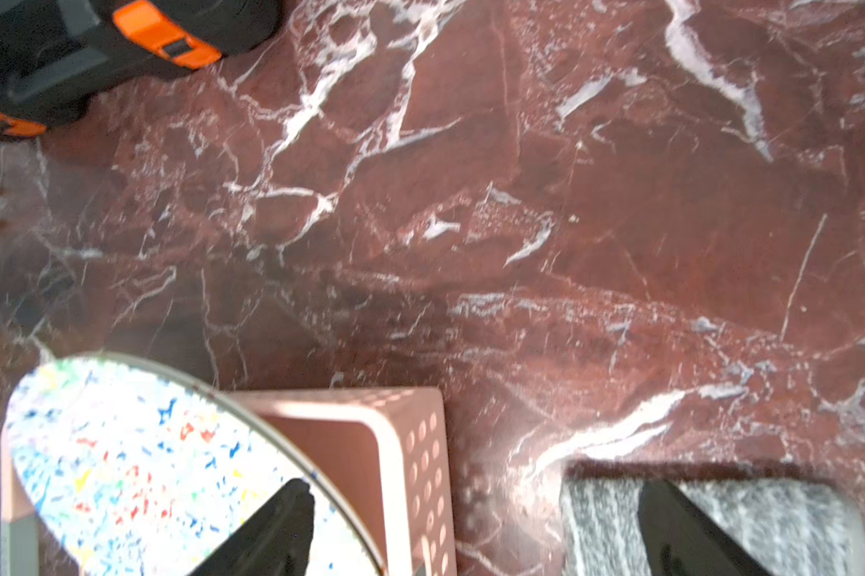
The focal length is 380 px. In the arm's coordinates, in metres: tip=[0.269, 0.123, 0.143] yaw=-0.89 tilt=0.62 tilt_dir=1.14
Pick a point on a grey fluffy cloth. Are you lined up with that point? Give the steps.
Grey fluffy cloth: pixel (796, 526)
Where the gripper would land if lowered straight down: (546, 395)
Gap right in the image: about 0.114 m
Gap up in the image: about -0.046 m
Image right, in the arm's axes = (cos(yaw), sin(yaw)) = (cos(-0.89), sin(-0.89)) = (0.629, -0.777)
Image up, in the arm's axes = (-sin(yaw), cos(yaw)) = (0.777, 0.629)
Move = gap right * image right + gap up * image up = 0.114 * (0.629, -0.777) + (-0.046) * (0.777, 0.629) = (0.036, -0.118) m
Goal = tip + move = (0.269, 0.123) + (0.036, -0.118) = (0.305, 0.005) m
Distance to move = sqrt(0.036^2 + (-0.118)^2) = 0.123 m
Lined up (within 0.02 m)? 0.123 >= 0.02, so no
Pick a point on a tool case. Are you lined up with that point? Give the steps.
Tool case: pixel (81, 35)
Where the gripper would land if lowered straight down: (546, 395)
Gap right in the image: about -0.305 m
Gap up in the image: about 0.220 m
Image right, in the arm's axes = (cos(yaw), sin(yaw)) = (cos(-0.89), sin(-0.89)) = (0.629, -0.777)
Image up, in the arm's axes = (-sin(yaw), cos(yaw)) = (0.777, 0.629)
Move = gap right * image right + gap up * image up = -0.305 * (0.629, -0.777) + 0.220 * (0.777, 0.629) = (-0.021, 0.375) m
Goal = tip + move = (0.269, 0.123) + (-0.021, 0.375) = (0.248, 0.498) m
Distance to move = sqrt((-0.021)^2 + 0.375^2) = 0.376 m
Lined up (within 0.02 m)? 0.376 >= 0.02, so no
